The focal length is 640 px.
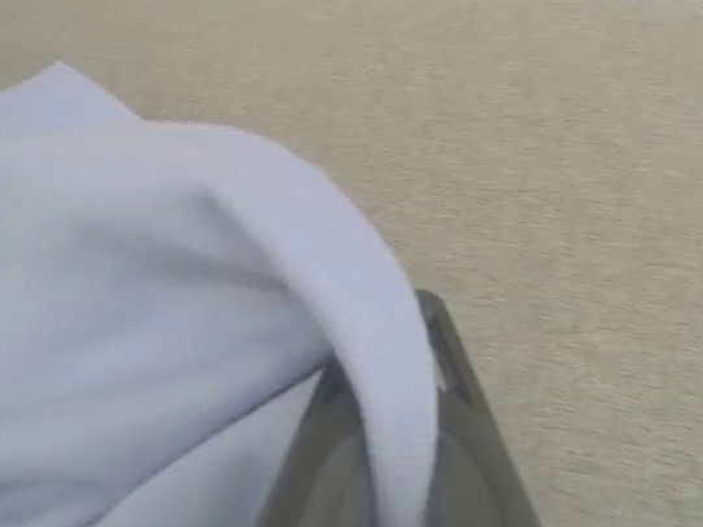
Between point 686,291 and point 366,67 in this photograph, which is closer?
point 686,291

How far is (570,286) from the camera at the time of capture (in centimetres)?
24.9

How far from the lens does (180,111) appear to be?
0.323 metres

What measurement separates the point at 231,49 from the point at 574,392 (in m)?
0.247

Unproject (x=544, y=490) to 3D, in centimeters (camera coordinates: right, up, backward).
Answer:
(6.6, -7.6, -21.4)

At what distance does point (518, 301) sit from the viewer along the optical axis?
248mm

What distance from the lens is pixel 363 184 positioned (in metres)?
0.285

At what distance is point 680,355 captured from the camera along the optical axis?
23.0 centimetres

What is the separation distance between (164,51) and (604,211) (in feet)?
0.805

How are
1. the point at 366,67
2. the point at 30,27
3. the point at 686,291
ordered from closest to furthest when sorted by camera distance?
the point at 686,291 < the point at 366,67 < the point at 30,27

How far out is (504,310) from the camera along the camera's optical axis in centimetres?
24.7

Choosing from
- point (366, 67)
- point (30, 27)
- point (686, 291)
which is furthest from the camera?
point (30, 27)

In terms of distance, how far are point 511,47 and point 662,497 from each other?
0.224m

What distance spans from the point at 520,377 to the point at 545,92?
0.483 ft

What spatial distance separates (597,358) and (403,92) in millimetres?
158

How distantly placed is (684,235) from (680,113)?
7.0cm

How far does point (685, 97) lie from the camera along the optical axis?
293mm

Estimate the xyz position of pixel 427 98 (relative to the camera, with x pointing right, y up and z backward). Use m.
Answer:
(0.038, 0.081, -0.310)

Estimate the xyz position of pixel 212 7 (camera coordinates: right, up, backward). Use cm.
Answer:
(-8.0, 15.0, -37.0)

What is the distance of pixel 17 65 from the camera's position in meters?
0.359

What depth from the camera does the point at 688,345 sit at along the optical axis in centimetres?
23.2
